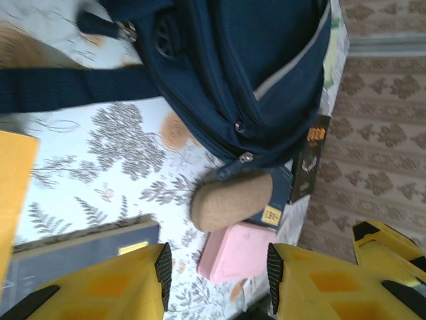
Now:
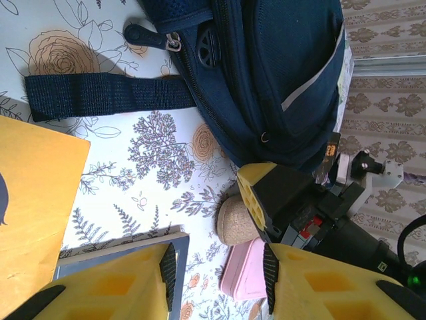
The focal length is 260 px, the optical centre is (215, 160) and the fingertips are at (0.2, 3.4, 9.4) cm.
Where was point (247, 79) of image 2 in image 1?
[213, 68]
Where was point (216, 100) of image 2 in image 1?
[180, 91]
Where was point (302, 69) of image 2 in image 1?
[280, 53]
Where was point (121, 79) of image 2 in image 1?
[73, 71]
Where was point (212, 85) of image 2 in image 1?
[175, 75]
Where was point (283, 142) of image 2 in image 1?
[260, 131]
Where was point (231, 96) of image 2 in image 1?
[201, 85]
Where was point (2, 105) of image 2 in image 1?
out of view
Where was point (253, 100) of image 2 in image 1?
[224, 88]
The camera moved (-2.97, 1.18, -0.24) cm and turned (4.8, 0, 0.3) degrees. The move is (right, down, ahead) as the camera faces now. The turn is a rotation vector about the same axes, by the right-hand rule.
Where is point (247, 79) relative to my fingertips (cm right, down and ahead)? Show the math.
Match in image 1: (213, 68)
Lens distortion: small
Without the rotation = (213, 68) rotated by (-4.8, 0, -0.3) degrees = (213, 92)
Parallax in x = 213 - 247 = -34 px
Pixels from centre = 213 - 215 = -2 px
Depth = (focal length × move right - pixels from centre × move ahead) / parallax = (260 × (-2.97) - (-2) × (-0.24)) / (-34) = (-772.2 - 0.48) / (-34) = -772.68 / (-34) = 22.7 cm
Right of the camera = (x - centre x) × depth / focal length = (247 - 215) × 22.7 / 260 = 2.8 cm
Down from the camera = (y - centre y) × depth / focal length = (79 - 160) × 22.7 / 260 = -7.1 cm
Offset = (right, down, depth) - fingertips = (2.8, -7.1, 22.7) - (0.2, 3.4, 9.4) = (2.6, -10.5, 13.3) cm
Between the fingers? no
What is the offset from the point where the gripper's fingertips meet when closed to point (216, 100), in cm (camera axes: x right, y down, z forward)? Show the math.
Match in image 1: (180, 91)
Lens distortion: small
Without the rotation = (180, 91) rotated by (-4.8, 0, -0.3) degrees = (180, 114)
Parallax in x = 180 - 216 = -36 px
Pixels from centre = 180 - 215 = -35 px
Depth = (focal length × move right - pixels from centre × move ahead) / parallax = (260 × (-2.97) - (-35) × (-0.24)) / (-36) = (-772.2 - 8.4) / (-36) = -780.6 / (-36) = 21.7 cm
Right of the camera = (x - centre x) × depth / focal length = (216 - 215) × 21.7 / 260 = 0.1 cm
Down from the camera = (y - centre y) × depth / focal length = (100 - 160) × 21.7 / 260 = -5.0 cm
Offset = (right, down, depth) - fingertips = (0.1, -5.0, 21.7) - (0.2, 3.4, 9.4) = (-0.1, -8.4, 12.3) cm
Between the fingers? no
